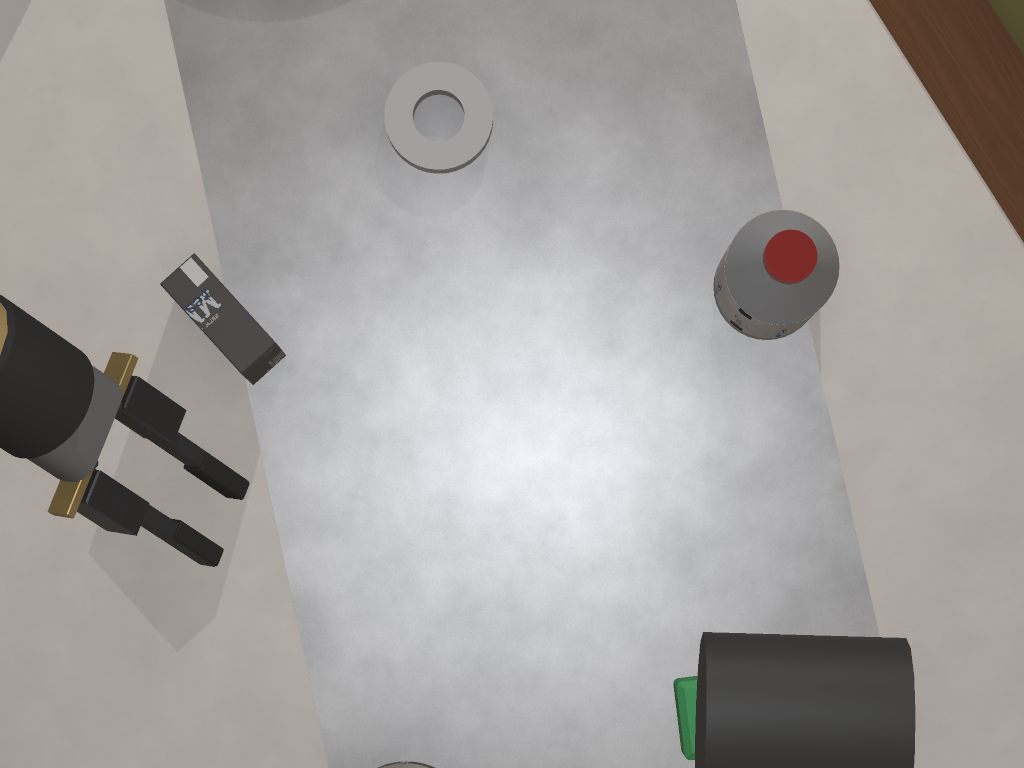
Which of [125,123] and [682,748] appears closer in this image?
[682,748]

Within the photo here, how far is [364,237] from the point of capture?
6.887 feet

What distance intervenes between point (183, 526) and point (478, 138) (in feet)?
1.22

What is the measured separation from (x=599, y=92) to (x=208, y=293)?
0.938 ft

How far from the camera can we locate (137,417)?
179.8 centimetres

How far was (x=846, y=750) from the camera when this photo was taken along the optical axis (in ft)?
5.43

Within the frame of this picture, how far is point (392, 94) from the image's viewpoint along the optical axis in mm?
2086

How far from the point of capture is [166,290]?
6.572ft

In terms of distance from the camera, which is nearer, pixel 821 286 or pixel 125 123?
pixel 821 286

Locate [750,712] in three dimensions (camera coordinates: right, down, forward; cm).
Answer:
(11.7, 16.1, 165.6)

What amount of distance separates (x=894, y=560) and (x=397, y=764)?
0.33m

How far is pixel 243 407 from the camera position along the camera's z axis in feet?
6.86

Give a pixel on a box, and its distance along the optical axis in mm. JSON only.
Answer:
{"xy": [223, 319], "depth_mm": 2002}

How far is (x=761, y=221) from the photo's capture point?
1.97 meters

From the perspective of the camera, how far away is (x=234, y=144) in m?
2.10

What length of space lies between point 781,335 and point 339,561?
305 millimetres

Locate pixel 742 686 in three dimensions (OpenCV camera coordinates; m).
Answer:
(0.113, 0.148, 1.662)

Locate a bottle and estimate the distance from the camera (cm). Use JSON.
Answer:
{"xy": [776, 274], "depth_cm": 191.5}
